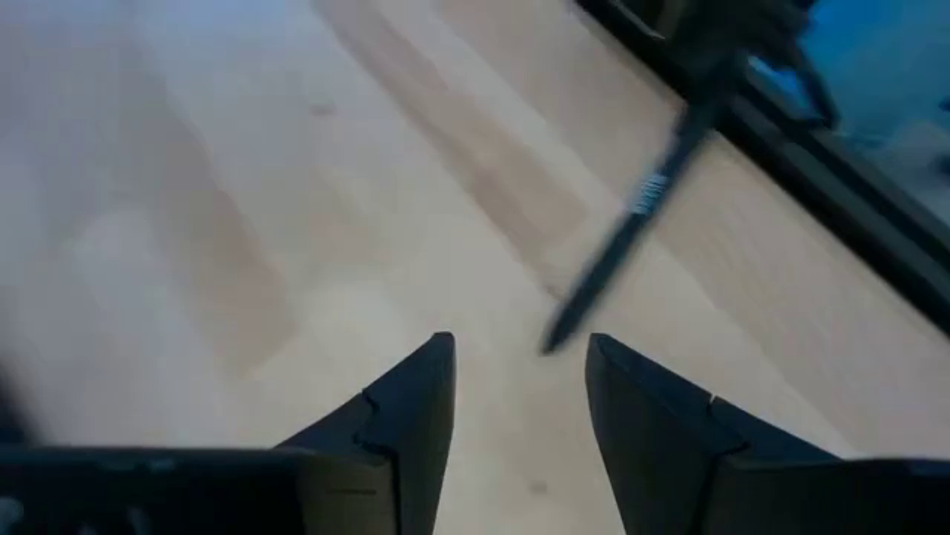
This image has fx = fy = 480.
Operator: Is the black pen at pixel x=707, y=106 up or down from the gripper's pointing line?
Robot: up
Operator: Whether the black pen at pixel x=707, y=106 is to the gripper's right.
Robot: yes
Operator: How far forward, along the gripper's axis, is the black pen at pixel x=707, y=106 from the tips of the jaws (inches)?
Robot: 4.5 inches
